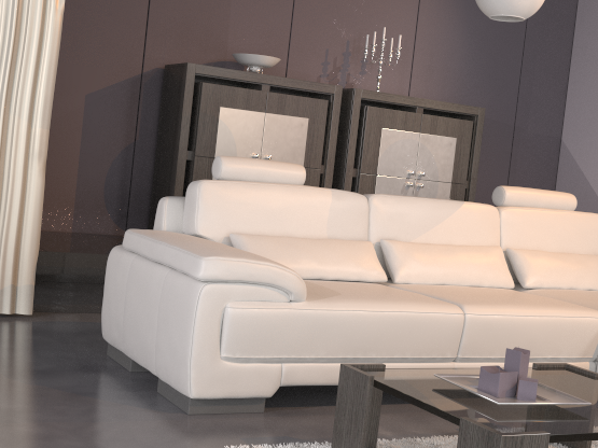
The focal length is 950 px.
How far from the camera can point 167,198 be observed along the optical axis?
386cm

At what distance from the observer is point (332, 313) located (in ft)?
10.8

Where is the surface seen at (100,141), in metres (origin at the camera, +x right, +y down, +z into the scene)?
(-1.20, -0.50, 5.71)

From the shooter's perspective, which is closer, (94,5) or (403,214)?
(403,214)

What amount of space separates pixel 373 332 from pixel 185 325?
2.26ft

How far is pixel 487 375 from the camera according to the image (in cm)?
269

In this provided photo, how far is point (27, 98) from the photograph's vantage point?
14.2ft

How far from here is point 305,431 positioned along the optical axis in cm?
310

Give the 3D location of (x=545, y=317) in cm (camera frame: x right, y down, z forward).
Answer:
(96, 36, 378)

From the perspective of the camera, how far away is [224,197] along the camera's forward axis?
3.80m

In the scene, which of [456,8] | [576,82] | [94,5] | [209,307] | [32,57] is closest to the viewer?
[209,307]

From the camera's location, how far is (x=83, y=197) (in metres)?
5.70

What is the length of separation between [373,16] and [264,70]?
0.93m

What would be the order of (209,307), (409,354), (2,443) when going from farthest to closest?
(409,354), (209,307), (2,443)

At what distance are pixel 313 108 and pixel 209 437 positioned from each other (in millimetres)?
3352

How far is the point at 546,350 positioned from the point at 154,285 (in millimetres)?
1573

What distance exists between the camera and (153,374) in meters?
3.37

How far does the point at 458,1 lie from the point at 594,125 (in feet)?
4.62

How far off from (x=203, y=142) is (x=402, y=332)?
8.21 ft

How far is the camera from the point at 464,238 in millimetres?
4392

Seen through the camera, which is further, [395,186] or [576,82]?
[576,82]

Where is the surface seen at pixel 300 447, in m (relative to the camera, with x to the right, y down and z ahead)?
(0.00, 0.67, 2.87)

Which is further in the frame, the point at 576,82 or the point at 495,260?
the point at 576,82
